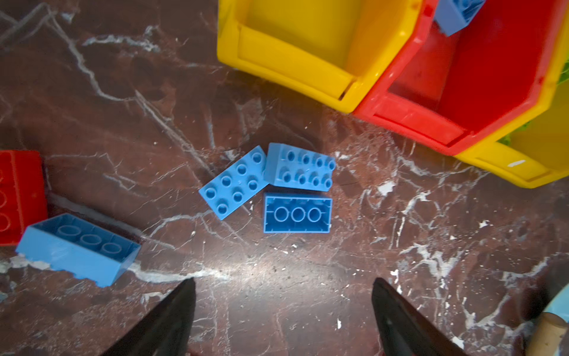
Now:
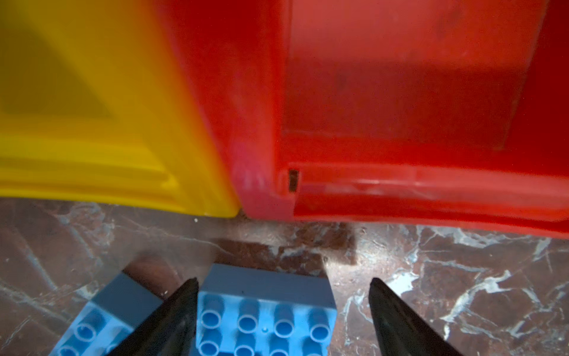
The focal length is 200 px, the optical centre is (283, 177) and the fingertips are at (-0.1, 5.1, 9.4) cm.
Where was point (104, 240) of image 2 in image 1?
[255, 125]
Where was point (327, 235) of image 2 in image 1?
[361, 152]
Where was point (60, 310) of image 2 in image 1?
[209, 162]
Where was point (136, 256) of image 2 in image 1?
[269, 139]
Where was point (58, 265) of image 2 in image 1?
[222, 133]
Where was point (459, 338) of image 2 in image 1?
[408, 225]
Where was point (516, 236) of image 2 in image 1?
[433, 173]
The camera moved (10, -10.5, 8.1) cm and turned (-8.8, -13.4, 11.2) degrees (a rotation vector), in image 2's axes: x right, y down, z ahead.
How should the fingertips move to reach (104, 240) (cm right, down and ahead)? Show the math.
Match in image 1: (255, 125)
Lens distortion: small
With the camera's turn undone = (255, 125) rotated by (8.8, 13.4, -11.2) degrees = (289, 94)
Disparity in x = 289 - 104 = 185 px
Pixels from centre = 289 - 283 = 6 px
Depth = (focal length * move right - pixels from centre * move ahead) / disparity = (200 * 10 - 6 * 8.1) / 185 = (2000 - 48.6) / 185 = 1951.4 / 185 = 10.5 cm
Right of the camera ≈ -9.4 cm
Down from the camera ≈ 3.1 cm
Offset = (right, down, depth) - fingertips = (-9.4, 3.1, 10.5) - (-0.1, 5.1, 9.4) = (-9.3, -2.0, 1.1) cm
Would the fingertips close on that exact spot? no
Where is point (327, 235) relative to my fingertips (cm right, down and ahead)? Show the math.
Match in image 1: (361, 152)
Lens distortion: small
With the camera's turn undone = (361, 152) rotated by (8.8, 13.4, -11.2) degrees = (415, 92)
Disparity in y = 92 - 235 = -143 px
Pixels from centre = 92 - 177 = -85 px
Depth = (focal length * move down - pixels from centre * move ahead) / disparity = (200 * (-10.5) - (-85) * 8.1) / (-143) = (-2100 - (-688.5)) / (-143) = -1411.5 / (-143) = 9.9 cm
Right of the camera ≈ 2.2 cm
Down from the camera ≈ 2.7 cm
Offset = (right, down, depth) - fingertips = (2.2, 2.7, 9.9) - (-0.1, 5.1, 9.4) = (2.3, -2.4, 0.5) cm
Would the fingertips close on that exact spot? no
